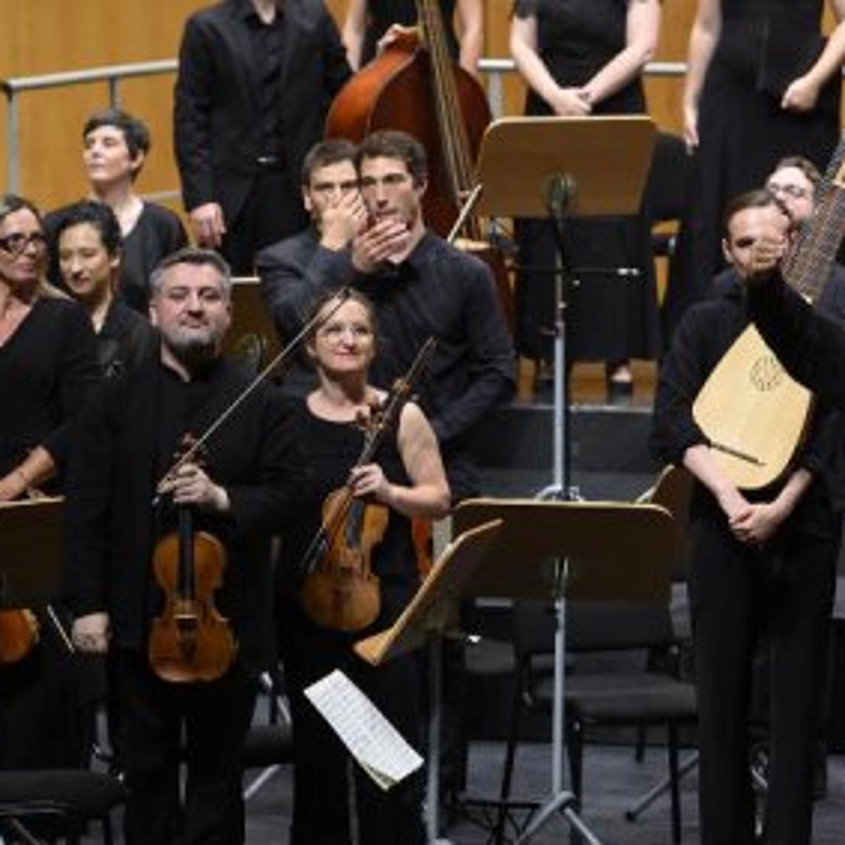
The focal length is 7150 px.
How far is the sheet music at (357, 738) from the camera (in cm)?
1353.9
